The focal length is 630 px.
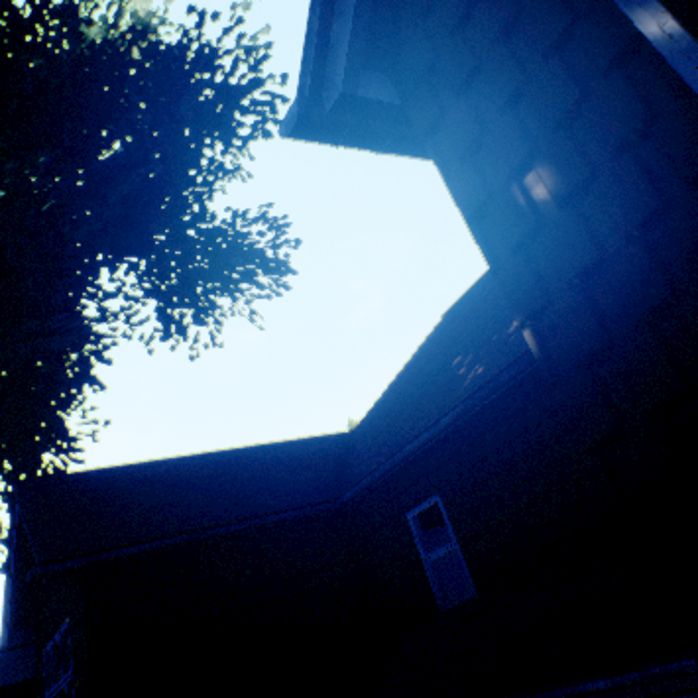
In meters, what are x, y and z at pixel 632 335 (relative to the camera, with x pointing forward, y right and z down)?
(2.39, 1.07, -0.07)

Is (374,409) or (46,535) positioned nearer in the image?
(46,535)

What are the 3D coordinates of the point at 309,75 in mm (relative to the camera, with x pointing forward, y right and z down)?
(3280, -214, -1514)

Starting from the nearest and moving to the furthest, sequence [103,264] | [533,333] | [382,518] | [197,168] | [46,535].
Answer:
1. [533,333]
2. [46,535]
3. [382,518]
4. [197,168]
5. [103,264]

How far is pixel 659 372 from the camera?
2313mm

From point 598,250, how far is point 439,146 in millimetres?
1107

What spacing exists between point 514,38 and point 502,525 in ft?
27.3

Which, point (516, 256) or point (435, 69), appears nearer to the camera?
point (516, 256)

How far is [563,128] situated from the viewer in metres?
2.54

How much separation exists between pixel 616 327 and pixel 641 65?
1.00 metres

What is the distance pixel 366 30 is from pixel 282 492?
36.8 ft

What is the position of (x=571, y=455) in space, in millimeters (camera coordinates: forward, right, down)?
(8706, 2974, 1347)

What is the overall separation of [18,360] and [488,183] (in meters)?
18.5

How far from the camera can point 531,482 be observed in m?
9.32

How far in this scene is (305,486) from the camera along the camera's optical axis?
13669 mm

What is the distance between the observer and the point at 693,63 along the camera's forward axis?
2.07 m

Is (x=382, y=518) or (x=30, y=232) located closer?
(x=382, y=518)

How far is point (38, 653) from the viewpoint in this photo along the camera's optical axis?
14.1 meters

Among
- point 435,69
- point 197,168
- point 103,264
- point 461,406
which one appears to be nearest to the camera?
point 435,69

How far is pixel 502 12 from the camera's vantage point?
9.03ft

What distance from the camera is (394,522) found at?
39.7ft

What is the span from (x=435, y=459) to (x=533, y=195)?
8691 mm

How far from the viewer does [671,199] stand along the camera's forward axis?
7.22 ft
